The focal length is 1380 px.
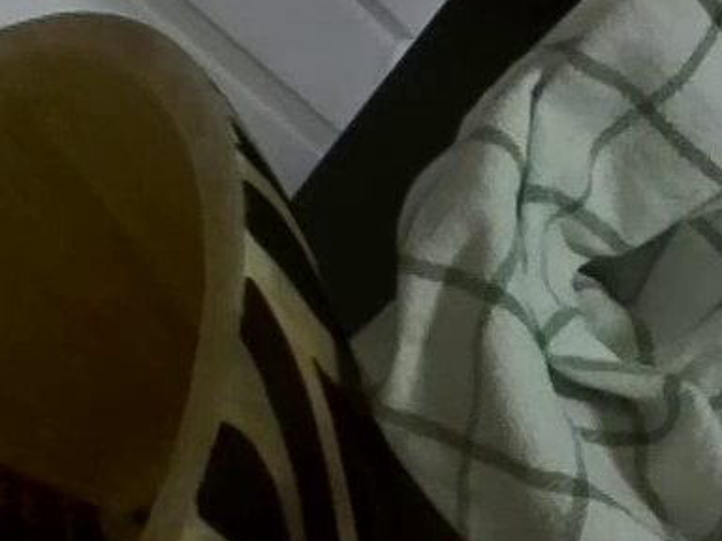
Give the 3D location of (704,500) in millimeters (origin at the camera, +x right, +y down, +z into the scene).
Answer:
(88, 59, 343)

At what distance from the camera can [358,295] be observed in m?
0.55

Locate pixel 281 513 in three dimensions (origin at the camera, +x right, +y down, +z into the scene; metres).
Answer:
(-0.019, 0.059, 0.337)

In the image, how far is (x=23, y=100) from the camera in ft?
1.59

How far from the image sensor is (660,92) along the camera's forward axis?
1.213 ft

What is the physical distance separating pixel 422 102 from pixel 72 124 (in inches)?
6.37

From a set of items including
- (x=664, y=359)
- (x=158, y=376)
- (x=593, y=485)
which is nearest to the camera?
(x=593, y=485)

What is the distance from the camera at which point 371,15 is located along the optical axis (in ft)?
5.30

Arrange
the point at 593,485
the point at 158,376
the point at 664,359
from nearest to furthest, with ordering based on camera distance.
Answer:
the point at 593,485
the point at 664,359
the point at 158,376

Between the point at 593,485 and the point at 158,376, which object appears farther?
the point at 158,376

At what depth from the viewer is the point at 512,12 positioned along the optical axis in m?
0.57

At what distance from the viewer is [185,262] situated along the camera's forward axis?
0.49 metres

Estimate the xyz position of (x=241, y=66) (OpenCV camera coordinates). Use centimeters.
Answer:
(-11.3, -20.0, 142.4)

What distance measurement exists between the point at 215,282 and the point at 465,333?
6.3cm

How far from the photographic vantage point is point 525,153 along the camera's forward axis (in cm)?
36.5

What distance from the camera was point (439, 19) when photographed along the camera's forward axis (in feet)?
1.99

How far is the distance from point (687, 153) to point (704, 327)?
49mm

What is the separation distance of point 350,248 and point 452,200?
20.9cm

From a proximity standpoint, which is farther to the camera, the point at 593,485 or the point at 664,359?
the point at 664,359

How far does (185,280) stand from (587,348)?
180mm

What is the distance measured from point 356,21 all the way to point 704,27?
125.1 centimetres

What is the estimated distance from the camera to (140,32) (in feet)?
1.38
